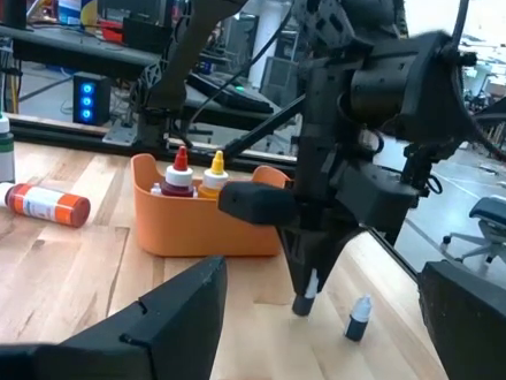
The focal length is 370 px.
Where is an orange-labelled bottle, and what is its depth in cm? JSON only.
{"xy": [35, 202], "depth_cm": 42.6}
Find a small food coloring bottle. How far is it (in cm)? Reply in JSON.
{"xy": [176, 185], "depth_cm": 43.5}
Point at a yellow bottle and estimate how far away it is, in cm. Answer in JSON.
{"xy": [214, 175], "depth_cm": 44.4}
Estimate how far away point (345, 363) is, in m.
0.347
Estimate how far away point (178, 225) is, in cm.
41.2
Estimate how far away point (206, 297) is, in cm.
8.4
